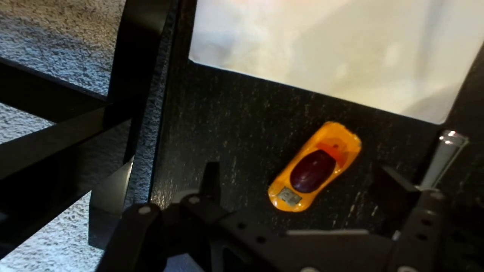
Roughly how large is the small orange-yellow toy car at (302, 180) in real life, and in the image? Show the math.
Actual size: about 7.3 cm
Edge pixels: (277, 208), (348, 131)
Size in pixels = sqrt((348 - 277)^2 + (208 - 131)^2) = 105 px
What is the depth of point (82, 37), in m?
0.590
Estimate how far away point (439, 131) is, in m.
0.177
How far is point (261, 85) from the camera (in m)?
0.180
